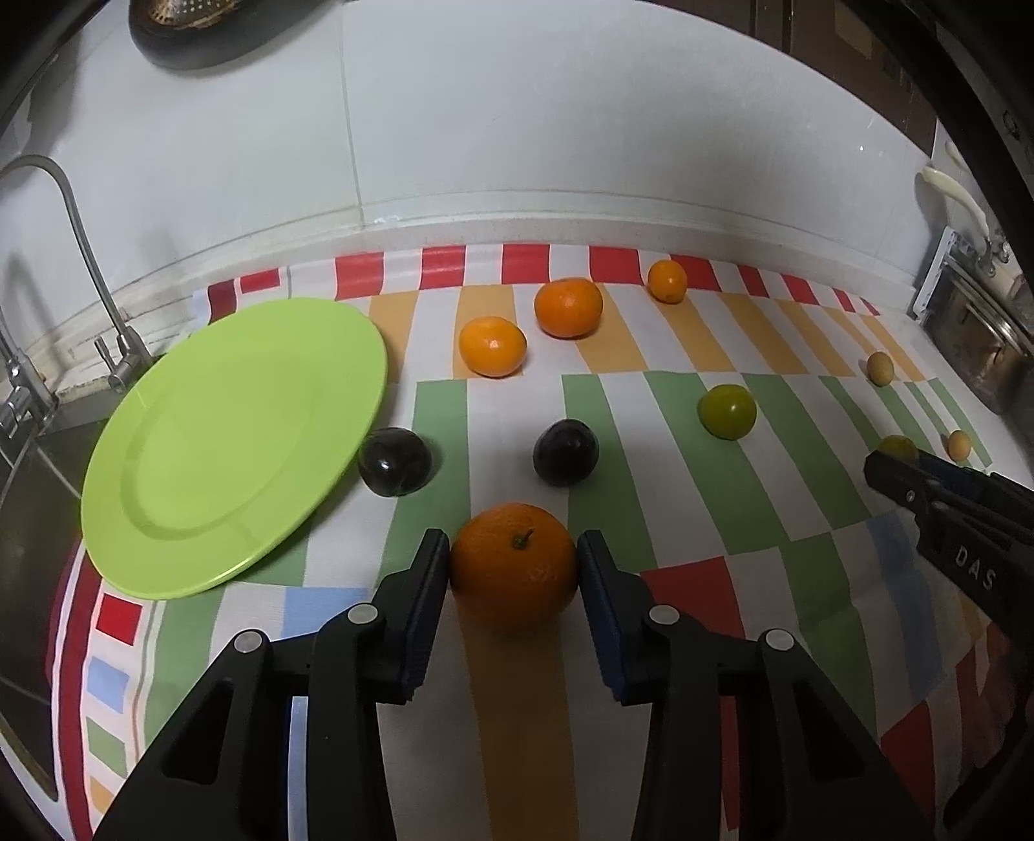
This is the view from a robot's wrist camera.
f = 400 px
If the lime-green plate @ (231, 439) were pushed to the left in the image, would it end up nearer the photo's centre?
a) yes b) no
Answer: b)
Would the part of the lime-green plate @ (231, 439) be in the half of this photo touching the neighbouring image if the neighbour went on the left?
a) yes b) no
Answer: a)
